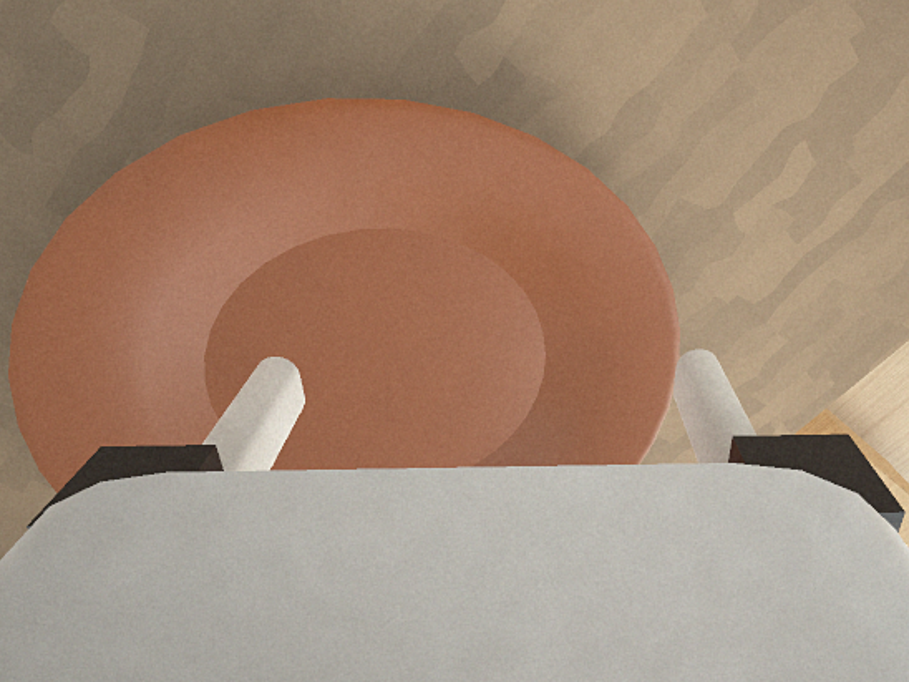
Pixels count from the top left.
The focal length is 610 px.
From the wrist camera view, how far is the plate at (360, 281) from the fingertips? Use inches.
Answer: 2.8in
